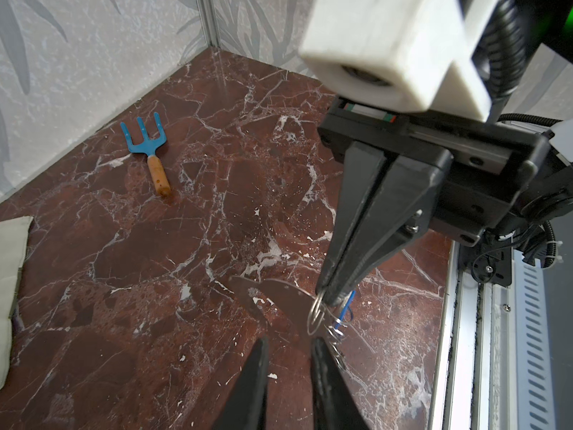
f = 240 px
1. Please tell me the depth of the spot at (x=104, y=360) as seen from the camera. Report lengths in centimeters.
30.3 cm
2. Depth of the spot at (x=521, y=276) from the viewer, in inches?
14.1 in
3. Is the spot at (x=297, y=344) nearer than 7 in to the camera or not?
No
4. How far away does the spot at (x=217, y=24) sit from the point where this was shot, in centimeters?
71.4 cm
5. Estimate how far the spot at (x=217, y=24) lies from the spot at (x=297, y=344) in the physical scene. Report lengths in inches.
32.4 in
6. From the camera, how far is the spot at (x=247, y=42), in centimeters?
71.0 cm
